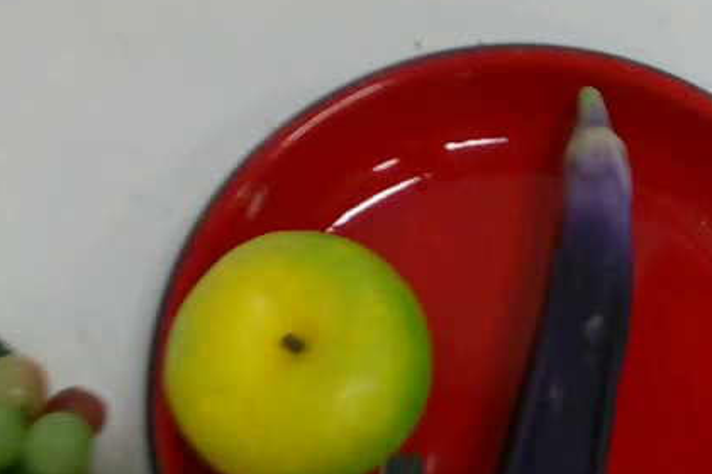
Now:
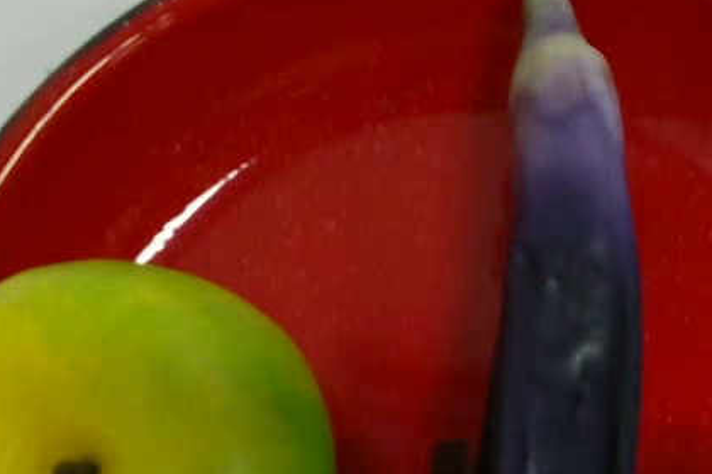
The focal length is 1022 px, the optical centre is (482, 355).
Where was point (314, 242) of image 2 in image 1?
[426, 244]
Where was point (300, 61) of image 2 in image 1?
[431, 129]
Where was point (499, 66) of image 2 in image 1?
[557, 145]
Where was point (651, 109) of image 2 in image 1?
[654, 182]
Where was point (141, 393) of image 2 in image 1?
[336, 302]
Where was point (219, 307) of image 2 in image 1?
[379, 264]
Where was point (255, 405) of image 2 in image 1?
[395, 319]
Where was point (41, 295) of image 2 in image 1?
[284, 243]
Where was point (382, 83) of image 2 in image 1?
[481, 148]
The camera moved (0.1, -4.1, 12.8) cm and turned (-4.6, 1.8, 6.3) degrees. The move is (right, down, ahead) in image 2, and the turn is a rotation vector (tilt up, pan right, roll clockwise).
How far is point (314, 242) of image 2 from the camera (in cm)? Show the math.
Match in image 1: (426, 244)
Lens distortion: small
Without the rotation = (426, 244) rotated by (4.6, -1.8, -6.3) degrees = (376, 169)
Disparity in y = 169 - 242 = -73 px
Pixels from centre = 169 - 355 = -186 px
Depth = (focal length × move down - pixels from centre × move ahead) / disparity = (1022 × (-4.1) - (-186) × 12.8) / (-73) = (-4190.2 - (-2380.8)) / (-73) = -1809.4 / (-73) = 24.8 cm
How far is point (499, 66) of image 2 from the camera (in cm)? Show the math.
Match in image 1: (557, 145)
Lens distortion: small
Without the rotation = (557, 145) rotated by (4.6, -1.8, -6.3) degrees = (498, 53)
Disparity in y = 53 - 66 = -13 px
Pixels from centre = 53 - 355 = -302 px
Depth = (focal length × move down - pixels from centre × move ahead) / disparity = (1022 × (-4.1) - (-302) × 12.8) / (-13) = (-4190.2 - (-3865.6)) / (-13) = -324.6 / (-13) = 25.0 cm
